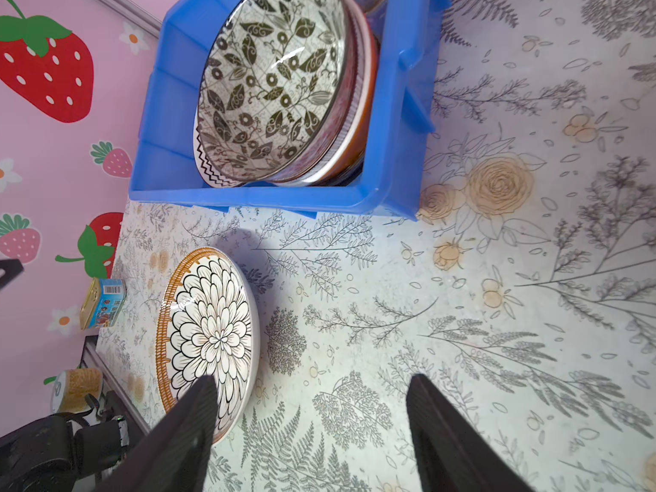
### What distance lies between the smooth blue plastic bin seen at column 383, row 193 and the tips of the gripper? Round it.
0.10 m

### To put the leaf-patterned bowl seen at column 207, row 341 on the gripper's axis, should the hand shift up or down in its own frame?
Down

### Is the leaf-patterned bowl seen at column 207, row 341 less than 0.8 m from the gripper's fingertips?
Yes

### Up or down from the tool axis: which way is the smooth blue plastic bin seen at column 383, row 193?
Up

